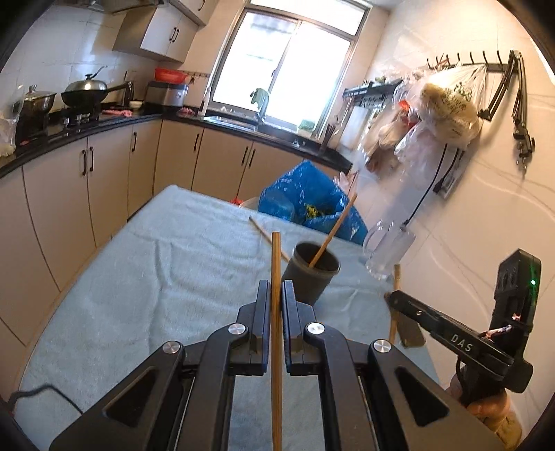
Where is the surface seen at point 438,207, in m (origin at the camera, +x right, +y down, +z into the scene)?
(0.558, -0.083, 0.578)

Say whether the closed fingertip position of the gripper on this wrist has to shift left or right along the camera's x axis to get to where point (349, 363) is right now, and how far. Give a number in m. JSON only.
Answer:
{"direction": "right", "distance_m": 0.026}

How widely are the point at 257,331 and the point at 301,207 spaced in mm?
823

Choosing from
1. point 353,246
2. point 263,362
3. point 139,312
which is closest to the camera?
point 263,362

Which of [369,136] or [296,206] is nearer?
[296,206]

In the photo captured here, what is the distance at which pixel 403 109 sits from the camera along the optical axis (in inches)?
26.93

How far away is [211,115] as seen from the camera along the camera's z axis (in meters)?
1.67

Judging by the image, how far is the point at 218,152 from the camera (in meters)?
1.40

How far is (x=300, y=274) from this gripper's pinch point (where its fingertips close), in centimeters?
19.2

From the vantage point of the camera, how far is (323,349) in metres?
0.07

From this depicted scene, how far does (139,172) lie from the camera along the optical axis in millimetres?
1251

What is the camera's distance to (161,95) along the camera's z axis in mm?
1123

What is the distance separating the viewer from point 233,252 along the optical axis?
0.43 metres

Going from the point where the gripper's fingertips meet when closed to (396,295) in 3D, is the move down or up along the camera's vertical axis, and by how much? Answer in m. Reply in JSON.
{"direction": "down", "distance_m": 0.031}

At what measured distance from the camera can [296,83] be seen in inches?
64.85

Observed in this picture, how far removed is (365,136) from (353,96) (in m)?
0.63

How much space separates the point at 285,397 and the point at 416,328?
371mm

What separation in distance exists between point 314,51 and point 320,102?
554mm

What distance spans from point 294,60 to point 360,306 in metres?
2.09

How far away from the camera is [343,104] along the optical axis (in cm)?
158.9

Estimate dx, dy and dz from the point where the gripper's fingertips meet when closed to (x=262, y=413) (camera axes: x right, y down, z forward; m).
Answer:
(-0.017, 0.187, 0.060)

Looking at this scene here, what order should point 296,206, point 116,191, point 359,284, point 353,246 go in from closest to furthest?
1. point 359,284
2. point 353,246
3. point 296,206
4. point 116,191

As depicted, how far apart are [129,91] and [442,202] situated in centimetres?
203.7

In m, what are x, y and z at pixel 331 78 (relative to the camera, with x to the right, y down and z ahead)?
(0.520, -1.457, 1.601)

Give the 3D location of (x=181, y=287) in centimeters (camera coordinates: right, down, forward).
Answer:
(-15.2, 8.9, 30.9)

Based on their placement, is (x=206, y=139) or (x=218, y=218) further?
(x=206, y=139)
